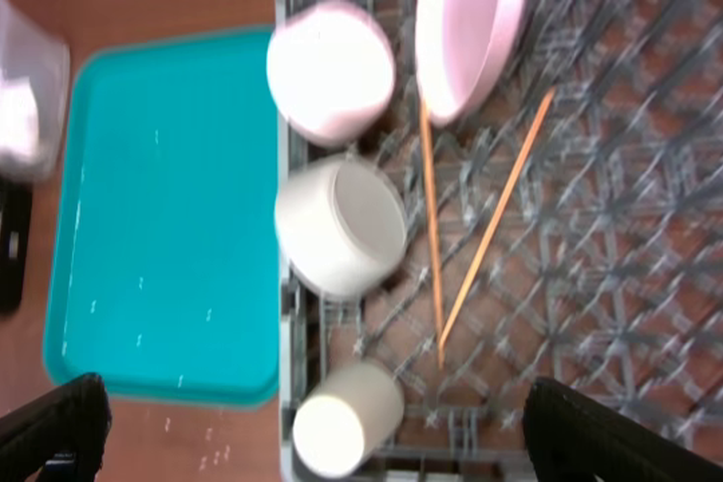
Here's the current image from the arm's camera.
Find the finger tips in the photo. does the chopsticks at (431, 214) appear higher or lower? The chopsticks at (431, 214) is higher in the photo.
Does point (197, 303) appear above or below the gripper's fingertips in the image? In the image, point (197, 303) is above the gripper's fingertips.
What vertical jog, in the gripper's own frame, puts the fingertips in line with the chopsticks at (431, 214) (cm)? The gripper should go 7.8 cm down.
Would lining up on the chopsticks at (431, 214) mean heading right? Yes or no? Yes
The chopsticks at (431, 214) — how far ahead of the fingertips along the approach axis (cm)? Estimated 31.0 cm.
